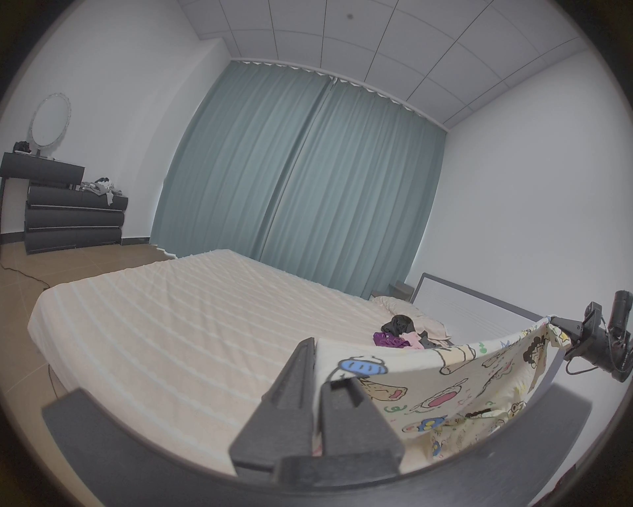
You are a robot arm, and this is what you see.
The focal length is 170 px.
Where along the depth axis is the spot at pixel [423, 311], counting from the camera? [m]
Roughly 1.426 m.
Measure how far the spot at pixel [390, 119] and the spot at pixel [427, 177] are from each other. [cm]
About 88.0 cm, straight-line.
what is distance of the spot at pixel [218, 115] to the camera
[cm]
It's 160.1 cm away.
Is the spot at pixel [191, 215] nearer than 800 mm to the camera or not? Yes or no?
No.
